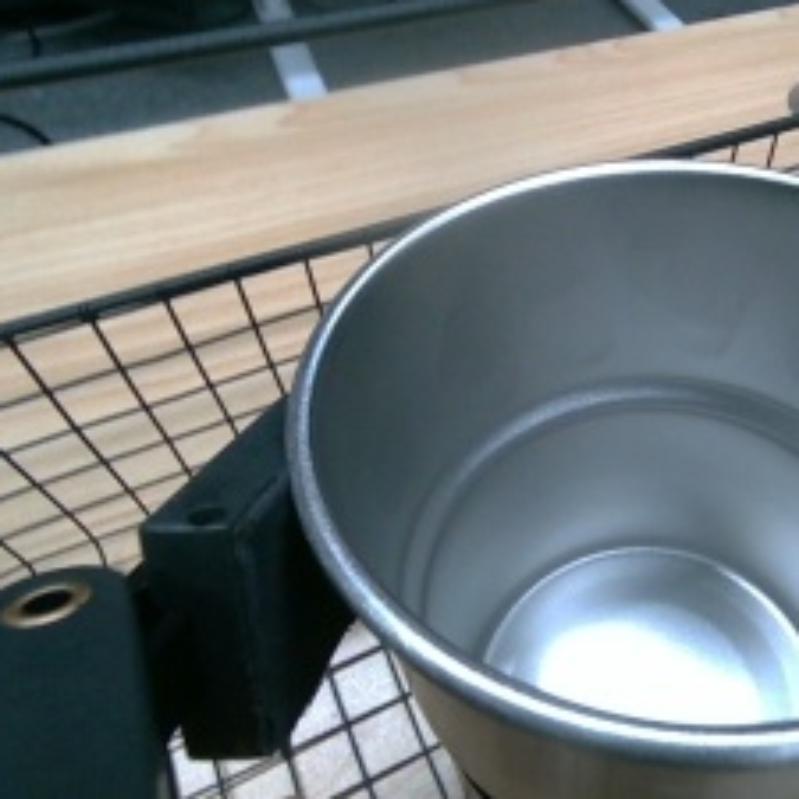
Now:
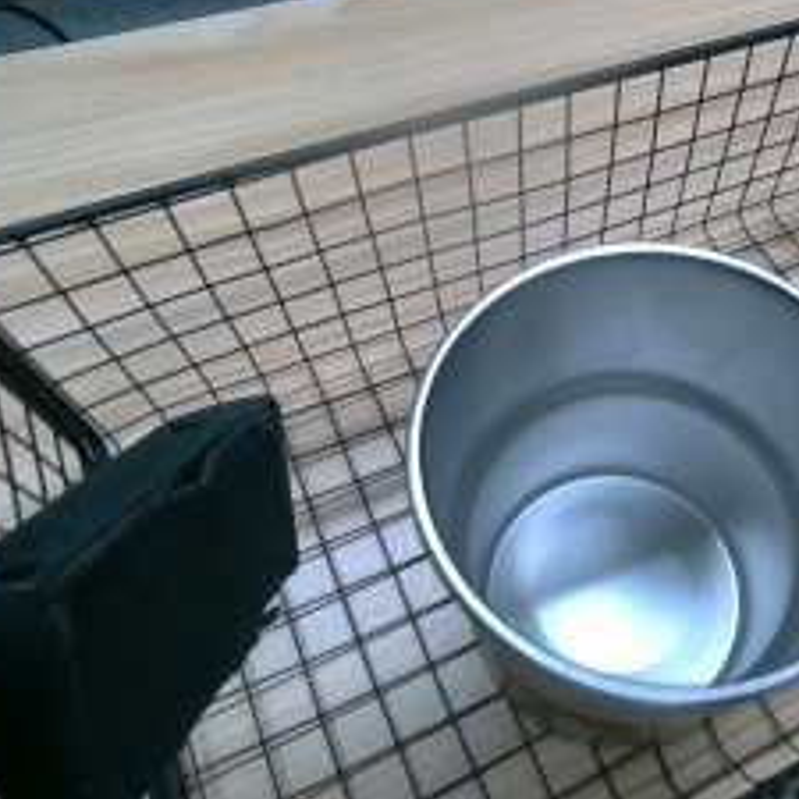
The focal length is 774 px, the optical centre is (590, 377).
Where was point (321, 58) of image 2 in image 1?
[258, 170]
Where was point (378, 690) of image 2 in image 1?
out of view
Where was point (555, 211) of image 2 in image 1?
hidden
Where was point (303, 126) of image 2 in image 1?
[233, 240]
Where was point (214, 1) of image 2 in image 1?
[201, 110]
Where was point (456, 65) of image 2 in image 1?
[399, 175]
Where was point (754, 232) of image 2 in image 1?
hidden
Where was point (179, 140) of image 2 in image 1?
[97, 256]
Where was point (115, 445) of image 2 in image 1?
out of view
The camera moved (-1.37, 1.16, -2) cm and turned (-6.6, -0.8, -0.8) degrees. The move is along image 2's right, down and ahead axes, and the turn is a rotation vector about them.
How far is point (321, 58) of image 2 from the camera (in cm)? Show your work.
Same point in image 1: (258, 170)
Lens distortion: small
With the camera's turn undone = (258, 170) rotated by (6.6, 0.8, 0.8) degrees = (262, 68)
Parallax in x = 262 - 321 = -59 px
Pixels from centre = 262 - 590 = -328 px
Depth = (focal length * move right - pixels from centre * move ahead) / parallax = (774 * (-1.37) - (-328) * (-2)) / (-59) = (-1060.38 - 656) / (-59) = -1716.38 / (-59) = 29.1 cm
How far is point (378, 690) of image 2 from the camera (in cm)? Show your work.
Same point in image 1: out of view, so can't triangulate
Depth by eye ≈ 17.5 cm
